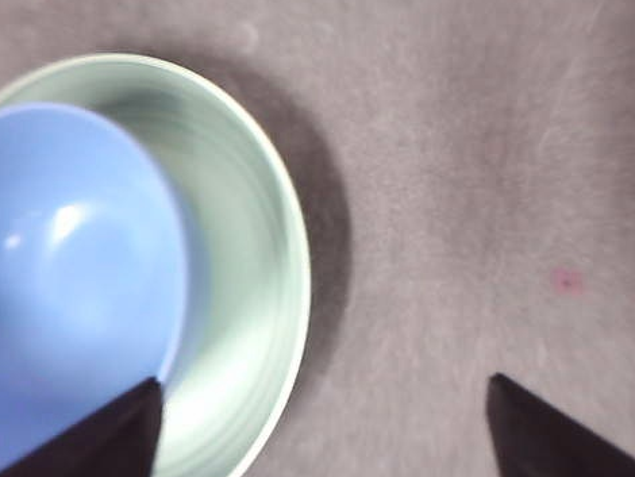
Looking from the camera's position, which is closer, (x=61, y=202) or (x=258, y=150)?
(x=258, y=150)

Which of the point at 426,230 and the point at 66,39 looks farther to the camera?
the point at 66,39

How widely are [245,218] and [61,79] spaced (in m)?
0.107

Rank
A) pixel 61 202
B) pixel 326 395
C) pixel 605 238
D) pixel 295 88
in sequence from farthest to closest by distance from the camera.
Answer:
pixel 61 202 > pixel 295 88 > pixel 326 395 > pixel 605 238

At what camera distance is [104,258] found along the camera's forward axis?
0.280 metres

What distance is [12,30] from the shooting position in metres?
0.318

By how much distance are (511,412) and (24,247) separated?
24.8cm

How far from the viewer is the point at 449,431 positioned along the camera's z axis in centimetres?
22.8

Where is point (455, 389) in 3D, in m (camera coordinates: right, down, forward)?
(0.052, 0.057, 0.229)

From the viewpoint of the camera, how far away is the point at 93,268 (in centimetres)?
28.1

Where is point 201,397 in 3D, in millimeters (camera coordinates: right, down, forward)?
(-48, 67, 253)

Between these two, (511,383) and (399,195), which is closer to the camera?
(511,383)

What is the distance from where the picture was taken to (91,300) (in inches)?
10.99

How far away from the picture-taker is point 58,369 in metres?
0.273

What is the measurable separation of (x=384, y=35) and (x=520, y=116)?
6.7 cm

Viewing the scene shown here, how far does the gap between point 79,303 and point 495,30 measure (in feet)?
0.708

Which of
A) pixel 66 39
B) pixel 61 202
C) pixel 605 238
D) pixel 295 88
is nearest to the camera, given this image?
pixel 605 238

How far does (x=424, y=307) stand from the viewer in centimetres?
23.6

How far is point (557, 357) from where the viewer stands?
0.220 meters

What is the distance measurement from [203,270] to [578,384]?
147 mm

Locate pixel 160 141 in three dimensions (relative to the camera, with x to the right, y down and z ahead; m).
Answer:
(-0.072, -0.045, 0.281)

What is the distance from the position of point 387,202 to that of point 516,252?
0.054m

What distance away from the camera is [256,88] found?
0.272m
